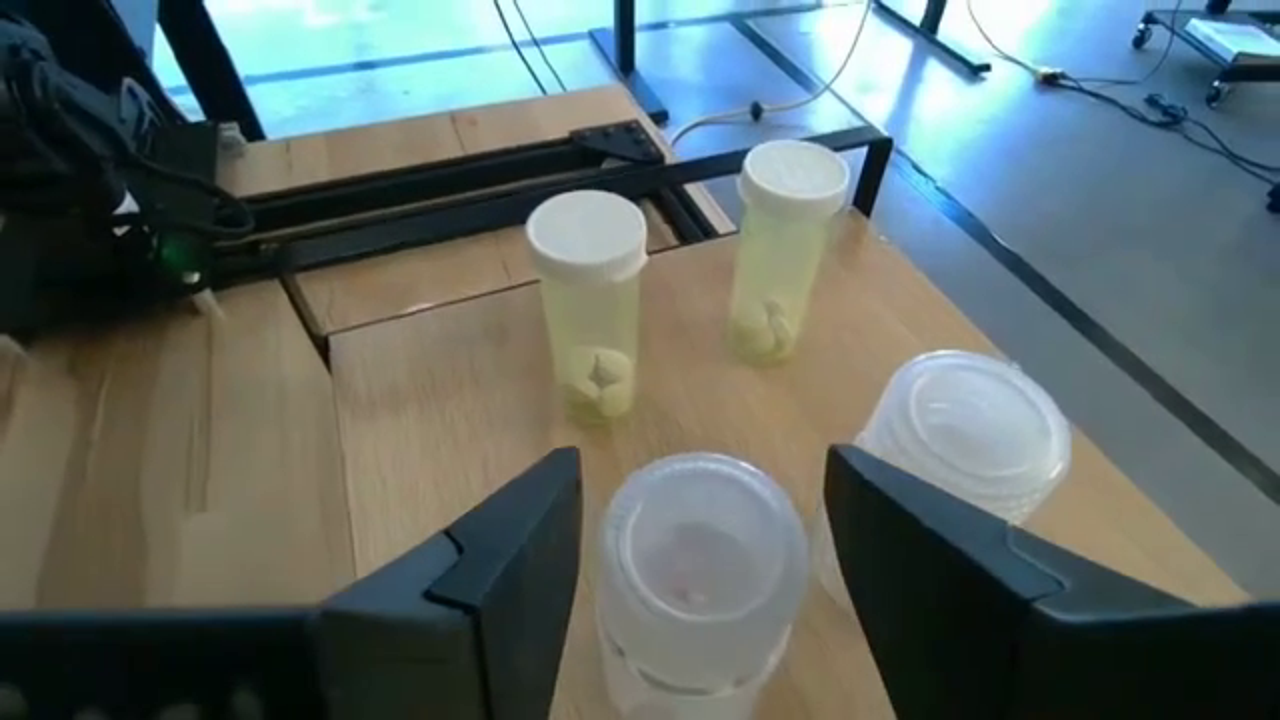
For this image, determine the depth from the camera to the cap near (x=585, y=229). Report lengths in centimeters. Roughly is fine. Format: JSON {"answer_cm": 15}
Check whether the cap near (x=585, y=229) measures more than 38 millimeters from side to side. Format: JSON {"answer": false}
